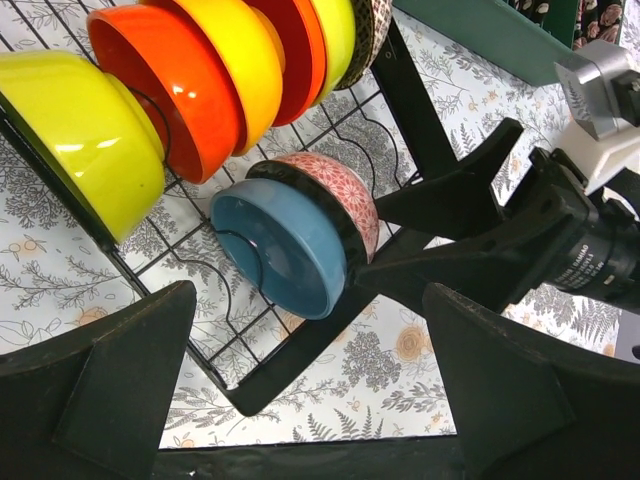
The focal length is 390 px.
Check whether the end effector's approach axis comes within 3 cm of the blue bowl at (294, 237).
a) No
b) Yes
a

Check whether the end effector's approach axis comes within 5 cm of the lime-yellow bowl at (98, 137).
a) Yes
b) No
b

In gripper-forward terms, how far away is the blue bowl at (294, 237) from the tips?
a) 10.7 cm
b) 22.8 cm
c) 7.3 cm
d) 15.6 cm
c

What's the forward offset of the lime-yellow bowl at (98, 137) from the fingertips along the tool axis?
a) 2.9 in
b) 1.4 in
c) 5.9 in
a

